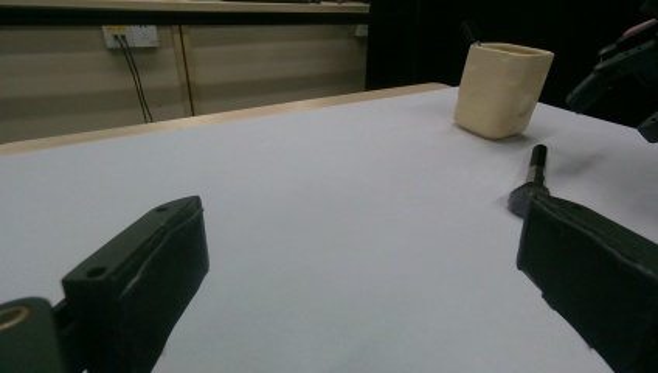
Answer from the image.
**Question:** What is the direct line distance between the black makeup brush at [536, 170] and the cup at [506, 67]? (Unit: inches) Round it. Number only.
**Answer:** 5

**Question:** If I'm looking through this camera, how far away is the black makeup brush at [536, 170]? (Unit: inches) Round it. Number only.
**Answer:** 13

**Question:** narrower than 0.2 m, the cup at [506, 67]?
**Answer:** Yes

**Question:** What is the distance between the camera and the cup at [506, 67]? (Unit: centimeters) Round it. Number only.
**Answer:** 40

